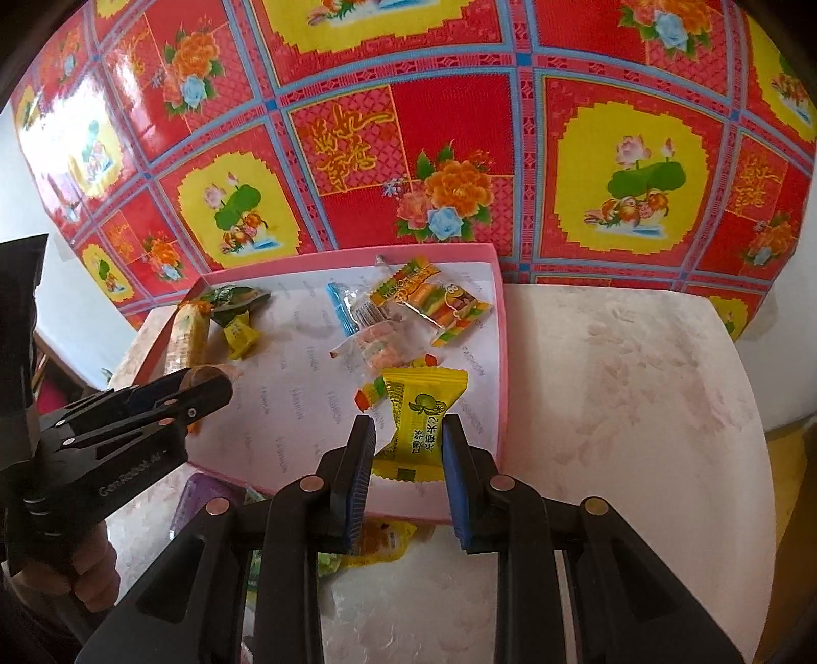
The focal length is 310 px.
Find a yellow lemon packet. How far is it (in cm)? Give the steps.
Position in the image: (422, 419)
Edges: (413, 480), (426, 366)
Apparent size = sqrt((426 - 413)^2 + (480 - 366)^2) = 115 px
True size: about 4.6 cm
Distance from the camera = focal length * true size / apparent size = 310 * 4.6 / 115 = 12.4 cm
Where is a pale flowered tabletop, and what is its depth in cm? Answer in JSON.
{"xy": [639, 399], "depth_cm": 14.1}
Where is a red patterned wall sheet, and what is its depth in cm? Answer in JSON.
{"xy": [409, 128], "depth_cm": 14.9}
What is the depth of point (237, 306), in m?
0.229
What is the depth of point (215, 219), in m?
0.213
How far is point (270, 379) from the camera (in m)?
0.201
